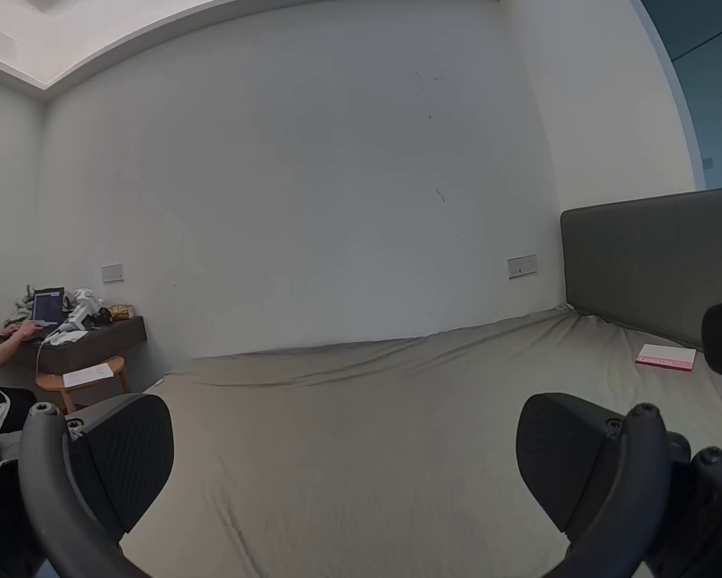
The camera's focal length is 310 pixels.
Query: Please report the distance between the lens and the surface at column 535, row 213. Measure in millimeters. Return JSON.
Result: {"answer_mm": 1376}
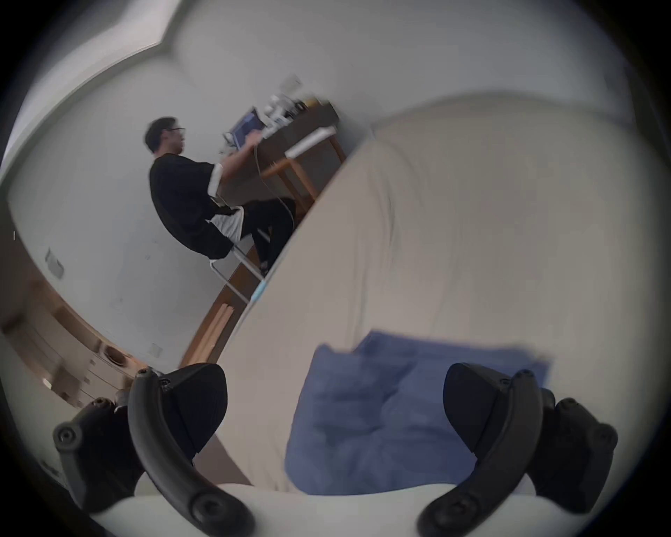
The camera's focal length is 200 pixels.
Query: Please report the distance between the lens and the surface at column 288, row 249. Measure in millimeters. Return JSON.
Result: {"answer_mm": 487}
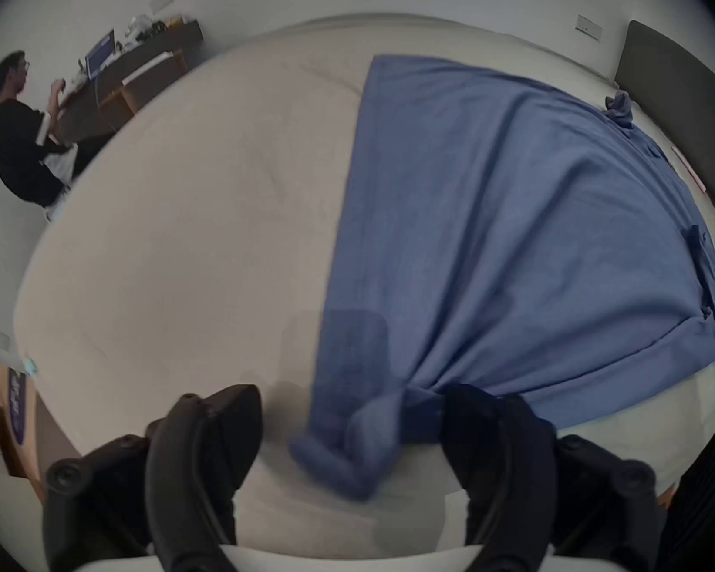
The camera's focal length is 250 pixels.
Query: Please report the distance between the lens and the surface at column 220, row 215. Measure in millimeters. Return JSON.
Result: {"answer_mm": 160}
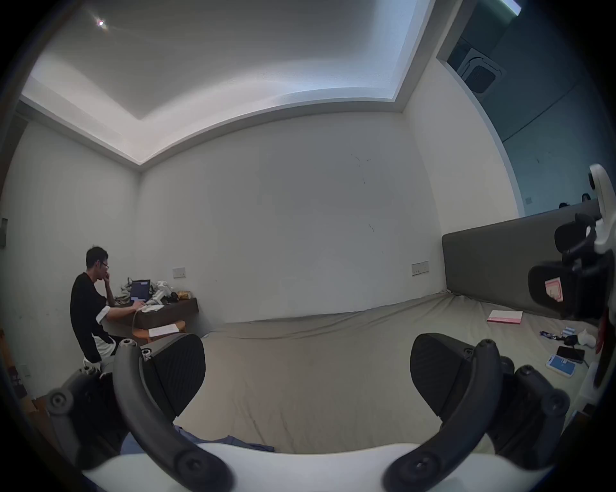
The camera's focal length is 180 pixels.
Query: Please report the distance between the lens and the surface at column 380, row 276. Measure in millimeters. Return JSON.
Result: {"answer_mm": 1378}
